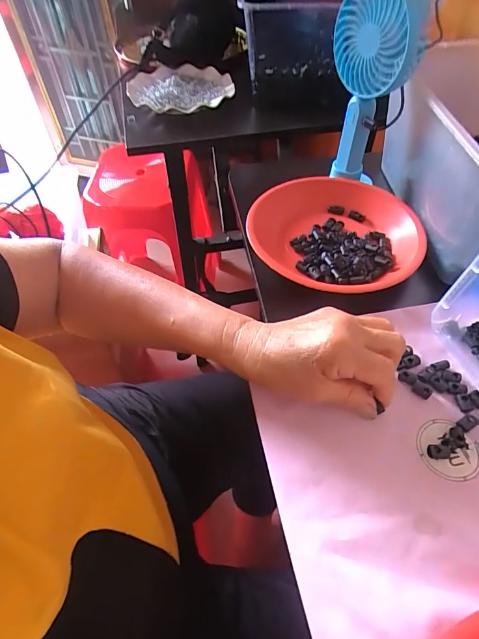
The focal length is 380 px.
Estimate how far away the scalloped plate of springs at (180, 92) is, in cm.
69.5
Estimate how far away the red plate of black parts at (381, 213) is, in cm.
44.2
